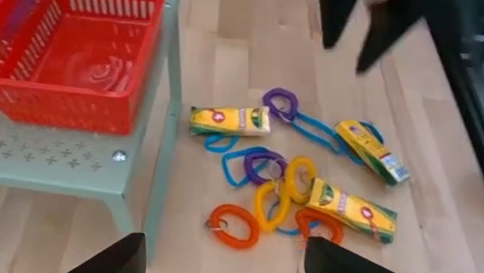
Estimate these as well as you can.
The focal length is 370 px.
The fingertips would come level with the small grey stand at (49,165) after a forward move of 147 millimeters.
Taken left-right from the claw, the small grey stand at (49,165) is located 106 millimeters left.
